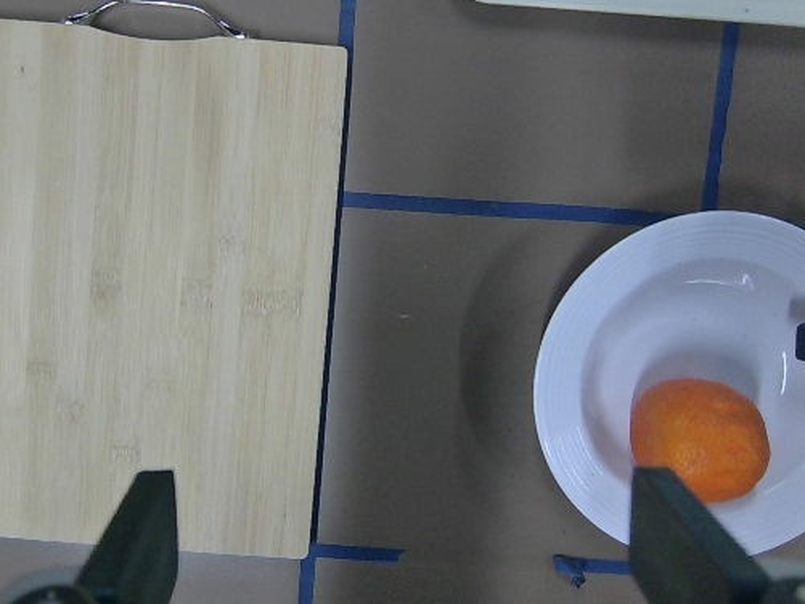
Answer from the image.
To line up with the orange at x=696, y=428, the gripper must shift right.
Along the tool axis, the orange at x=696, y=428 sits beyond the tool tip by 26 cm.
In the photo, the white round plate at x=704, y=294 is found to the right of the gripper.
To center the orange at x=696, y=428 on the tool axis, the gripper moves 19 cm to the right and 9 cm down.
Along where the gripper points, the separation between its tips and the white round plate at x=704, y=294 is 32 cm.
